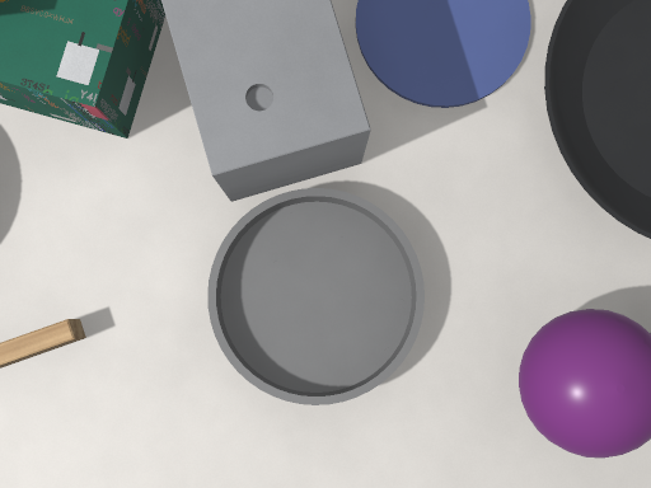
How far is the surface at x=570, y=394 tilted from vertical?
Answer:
54°.
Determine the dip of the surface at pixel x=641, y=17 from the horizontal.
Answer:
0°.
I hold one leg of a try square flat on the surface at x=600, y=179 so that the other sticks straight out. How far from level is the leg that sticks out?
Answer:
53°.
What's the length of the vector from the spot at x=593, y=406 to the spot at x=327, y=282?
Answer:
5.4 inches.
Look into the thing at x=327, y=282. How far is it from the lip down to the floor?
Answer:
0.6 inches.
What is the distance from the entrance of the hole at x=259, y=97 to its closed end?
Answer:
0.2 inches.
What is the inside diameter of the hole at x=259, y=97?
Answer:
0.5 inches.
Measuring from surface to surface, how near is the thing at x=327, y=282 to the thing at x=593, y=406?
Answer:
1.9 inches.
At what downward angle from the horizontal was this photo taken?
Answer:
85°.
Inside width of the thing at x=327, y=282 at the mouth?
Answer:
3.7 inches.
